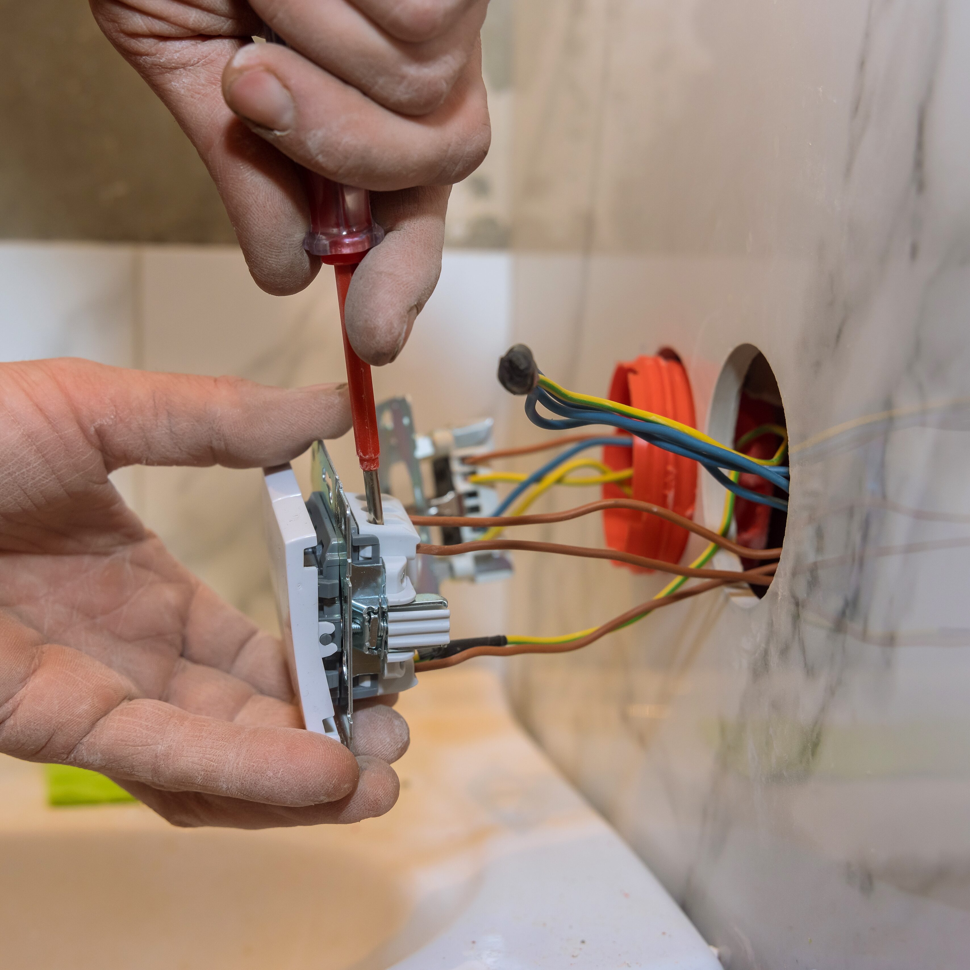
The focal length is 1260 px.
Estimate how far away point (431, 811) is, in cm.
44.4
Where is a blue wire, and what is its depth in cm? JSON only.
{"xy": [667, 444], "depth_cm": 32.5}
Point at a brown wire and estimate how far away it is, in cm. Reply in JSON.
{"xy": [589, 510], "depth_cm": 33.8}
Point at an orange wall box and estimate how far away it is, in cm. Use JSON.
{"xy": [651, 462], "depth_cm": 35.9}
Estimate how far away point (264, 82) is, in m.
0.262
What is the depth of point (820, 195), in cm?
29.2
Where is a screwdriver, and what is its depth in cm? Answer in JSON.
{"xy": [343, 252], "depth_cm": 29.4}
